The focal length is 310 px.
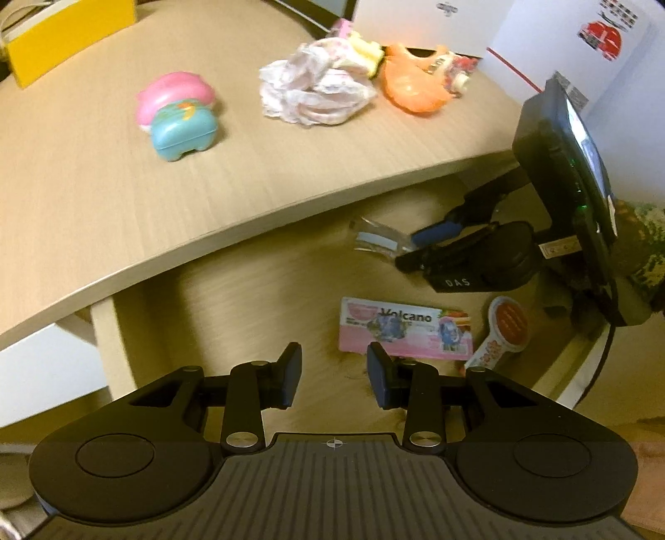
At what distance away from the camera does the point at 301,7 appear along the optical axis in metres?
0.23

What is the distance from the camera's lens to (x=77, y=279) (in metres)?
0.12

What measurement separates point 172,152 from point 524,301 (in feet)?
1.13

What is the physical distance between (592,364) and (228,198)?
0.28 m

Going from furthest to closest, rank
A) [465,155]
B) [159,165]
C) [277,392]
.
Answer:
[465,155], [159,165], [277,392]

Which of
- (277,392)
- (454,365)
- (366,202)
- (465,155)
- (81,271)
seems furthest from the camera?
(366,202)

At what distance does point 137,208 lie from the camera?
137 mm

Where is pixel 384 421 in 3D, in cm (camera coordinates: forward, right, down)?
(22.8, 4.0, 11.9)

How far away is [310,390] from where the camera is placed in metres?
0.23

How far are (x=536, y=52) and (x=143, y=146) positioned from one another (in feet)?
1.22

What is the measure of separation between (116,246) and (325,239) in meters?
0.19

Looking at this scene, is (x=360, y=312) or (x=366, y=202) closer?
(x=360, y=312)

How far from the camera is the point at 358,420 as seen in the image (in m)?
0.23

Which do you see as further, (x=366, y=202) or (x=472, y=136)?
(x=366, y=202)

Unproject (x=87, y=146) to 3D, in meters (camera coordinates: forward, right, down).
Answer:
(0.149, -0.170, -0.088)

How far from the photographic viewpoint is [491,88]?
0.892 ft

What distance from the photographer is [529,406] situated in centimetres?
6.3

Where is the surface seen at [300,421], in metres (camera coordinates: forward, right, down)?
(0.218, -0.026, 0.113)

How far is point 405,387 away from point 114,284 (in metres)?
0.14

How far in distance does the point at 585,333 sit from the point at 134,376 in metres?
0.32

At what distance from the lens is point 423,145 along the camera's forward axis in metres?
0.19

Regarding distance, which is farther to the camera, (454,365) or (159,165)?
(454,365)

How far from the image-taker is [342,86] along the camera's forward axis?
0.489 feet
